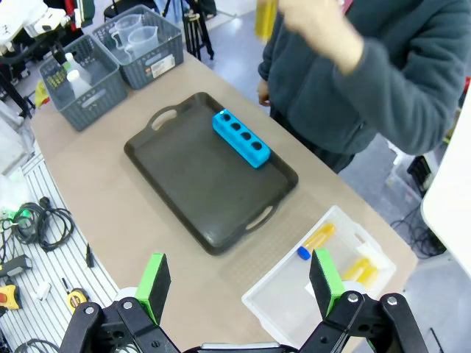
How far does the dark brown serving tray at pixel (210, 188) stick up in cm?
1.5 centimeters
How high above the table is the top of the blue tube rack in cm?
6.4 centimeters
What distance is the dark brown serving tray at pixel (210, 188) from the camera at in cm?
65.1 centimeters
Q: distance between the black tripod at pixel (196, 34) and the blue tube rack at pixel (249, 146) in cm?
127.5 centimeters
